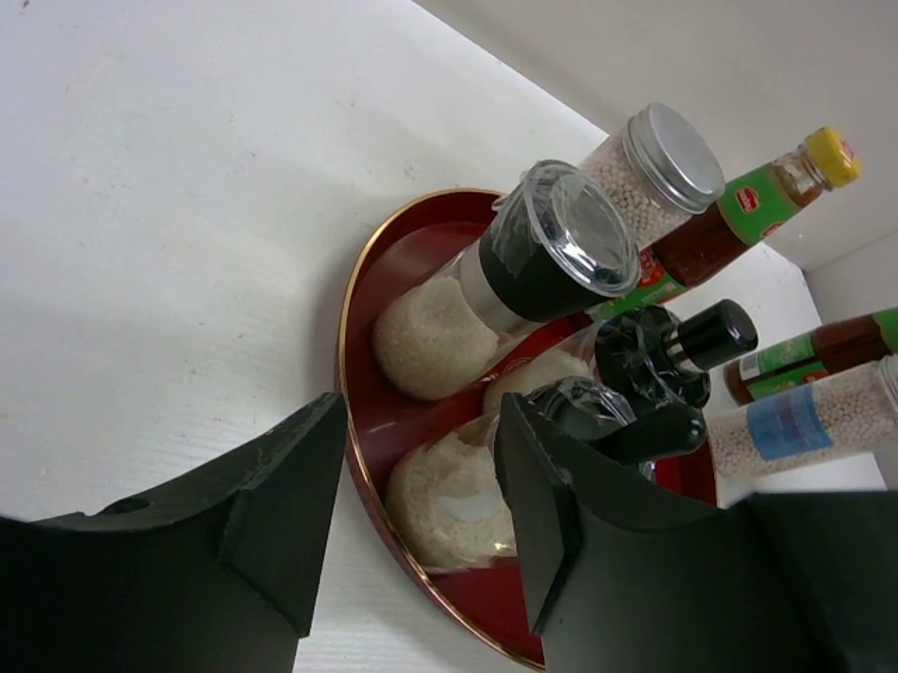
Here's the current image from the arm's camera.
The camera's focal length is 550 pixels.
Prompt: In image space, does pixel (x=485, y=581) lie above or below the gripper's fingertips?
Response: Pixel (x=485, y=581) appears below the gripper's fingertips in the picture.

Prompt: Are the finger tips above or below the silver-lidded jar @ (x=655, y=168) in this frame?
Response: The finger tips appear below the silver-lidded jar @ (x=655, y=168) in the frame.

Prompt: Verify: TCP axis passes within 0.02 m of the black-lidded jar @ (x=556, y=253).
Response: No

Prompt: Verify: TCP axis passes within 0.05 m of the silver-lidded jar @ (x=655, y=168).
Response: No

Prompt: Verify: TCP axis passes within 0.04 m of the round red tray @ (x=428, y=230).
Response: No

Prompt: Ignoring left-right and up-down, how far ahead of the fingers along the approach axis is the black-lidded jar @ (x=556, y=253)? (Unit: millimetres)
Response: Around 70 mm to go.

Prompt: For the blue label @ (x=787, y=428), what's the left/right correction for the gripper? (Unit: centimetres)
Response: Should be 26.4 cm right.

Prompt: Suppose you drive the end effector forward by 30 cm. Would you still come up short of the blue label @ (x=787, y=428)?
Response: No

